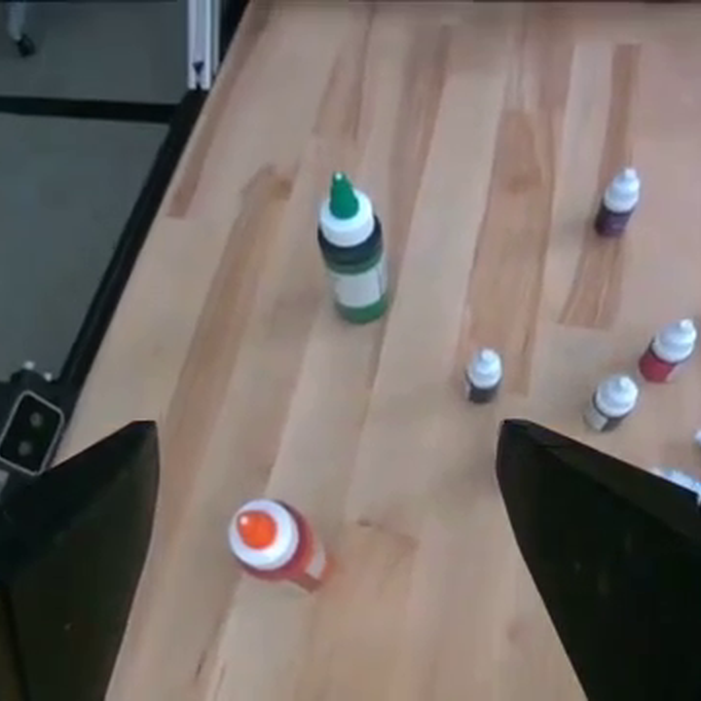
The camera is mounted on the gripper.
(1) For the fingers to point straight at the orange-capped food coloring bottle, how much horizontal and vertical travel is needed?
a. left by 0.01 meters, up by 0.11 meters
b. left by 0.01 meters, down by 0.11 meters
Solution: b
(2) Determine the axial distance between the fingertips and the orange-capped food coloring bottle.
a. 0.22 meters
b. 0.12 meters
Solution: b
